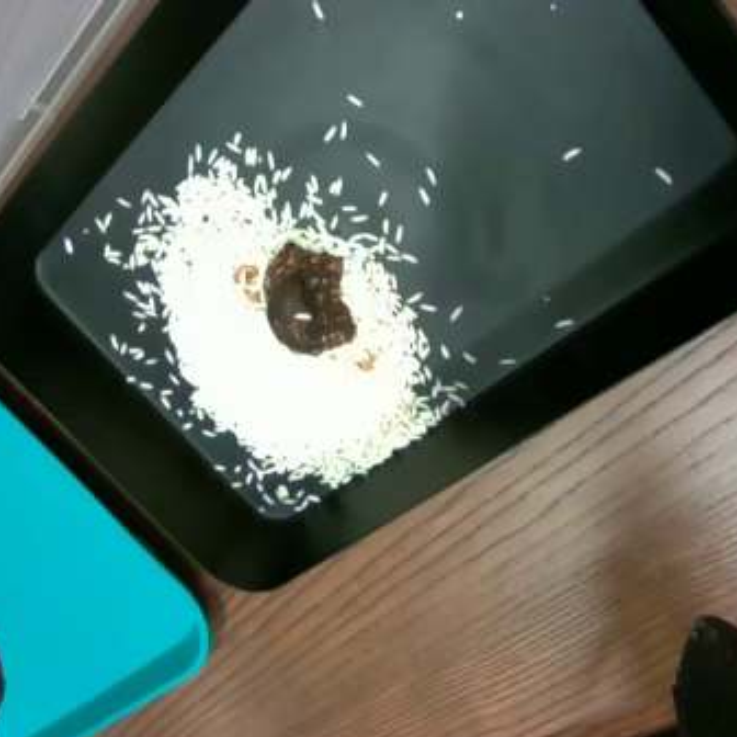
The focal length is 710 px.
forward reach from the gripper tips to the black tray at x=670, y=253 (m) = 0.174
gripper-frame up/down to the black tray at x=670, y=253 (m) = up: 0.012
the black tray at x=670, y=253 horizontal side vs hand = right
